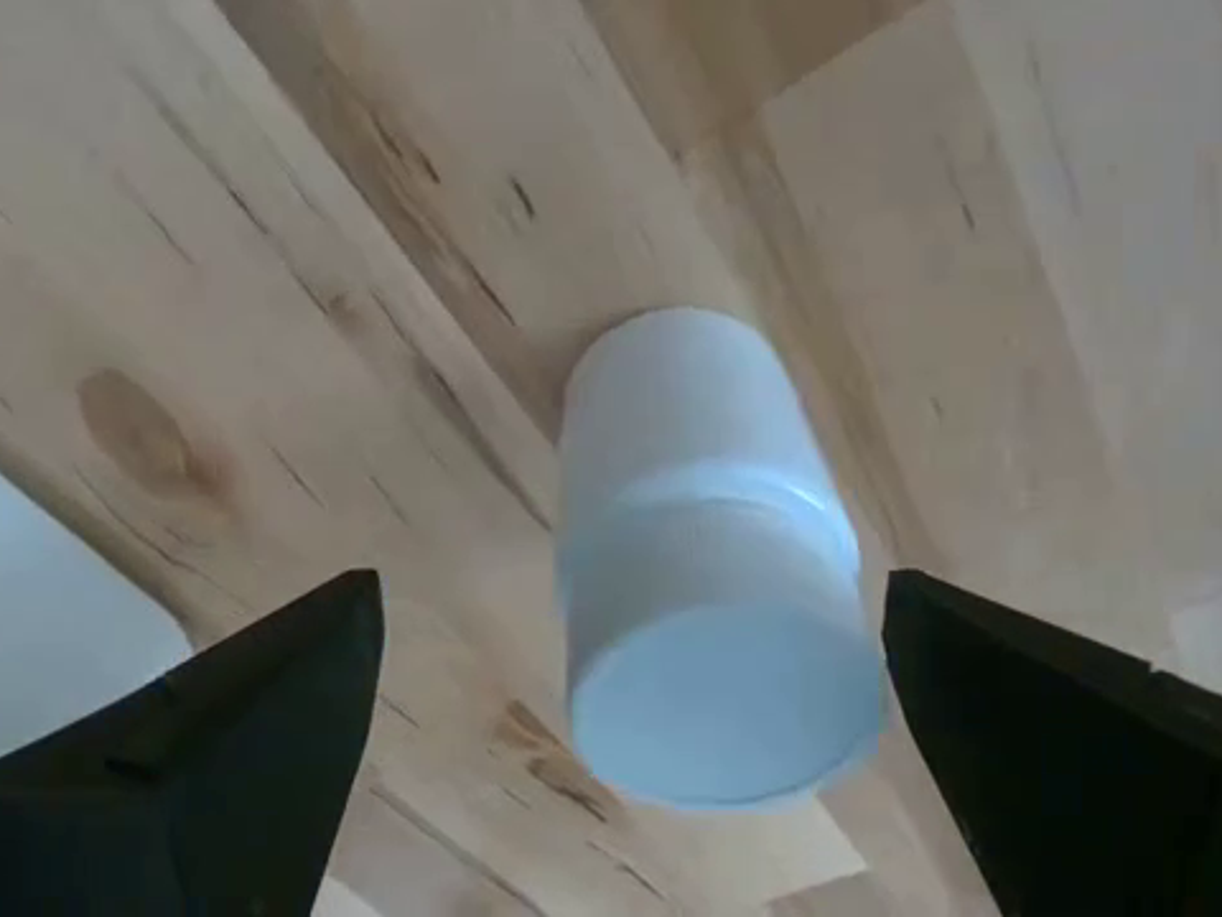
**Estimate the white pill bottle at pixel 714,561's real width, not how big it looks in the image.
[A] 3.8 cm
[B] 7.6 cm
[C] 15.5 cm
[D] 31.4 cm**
A

